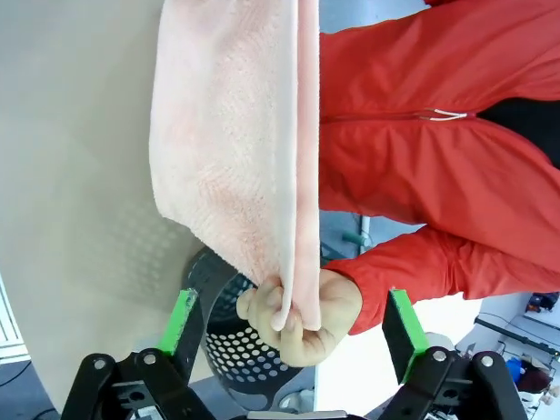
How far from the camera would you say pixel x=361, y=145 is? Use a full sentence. Pixel x=361, y=145 lies at roughly 53.2 centimeters from the camera.
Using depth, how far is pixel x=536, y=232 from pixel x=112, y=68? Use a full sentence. A string stretched from pixel x=536, y=232 to pixel x=112, y=68 would measure 69.6 centimeters.
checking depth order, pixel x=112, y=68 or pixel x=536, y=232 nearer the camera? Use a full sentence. The nearer to the camera, of pixel x=112, y=68 and pixel x=536, y=232, is pixel x=536, y=232.
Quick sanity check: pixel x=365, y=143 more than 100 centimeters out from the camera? No
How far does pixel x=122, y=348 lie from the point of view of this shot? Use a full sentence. The range from the camera to pixel x=122, y=348 is 55.0 centimeters.
